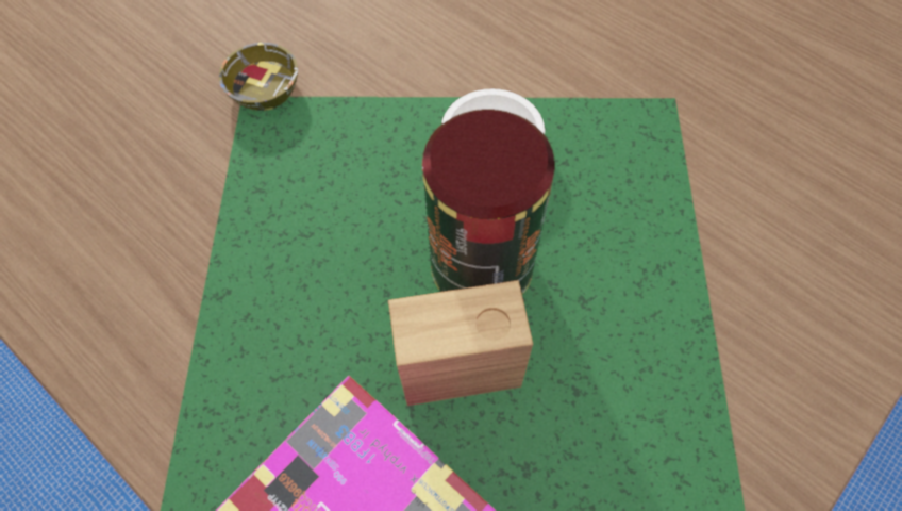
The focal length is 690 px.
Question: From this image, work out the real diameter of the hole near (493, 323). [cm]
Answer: 1.8

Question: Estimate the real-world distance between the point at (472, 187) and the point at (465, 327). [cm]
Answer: 7.1

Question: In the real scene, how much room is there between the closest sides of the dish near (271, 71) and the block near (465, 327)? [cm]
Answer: 20.4

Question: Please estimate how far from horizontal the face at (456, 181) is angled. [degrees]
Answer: 0

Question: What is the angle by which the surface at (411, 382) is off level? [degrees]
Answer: 90

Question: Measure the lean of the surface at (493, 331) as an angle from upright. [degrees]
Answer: 90

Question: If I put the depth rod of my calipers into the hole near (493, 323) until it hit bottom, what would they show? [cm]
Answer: 0.4

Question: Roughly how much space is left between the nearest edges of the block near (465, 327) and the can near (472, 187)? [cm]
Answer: 1.4

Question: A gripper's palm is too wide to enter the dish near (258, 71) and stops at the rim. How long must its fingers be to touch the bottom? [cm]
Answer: 1.3

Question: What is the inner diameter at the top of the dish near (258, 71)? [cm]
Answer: 5.3

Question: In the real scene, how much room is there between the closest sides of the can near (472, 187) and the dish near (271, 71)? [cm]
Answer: 15.8

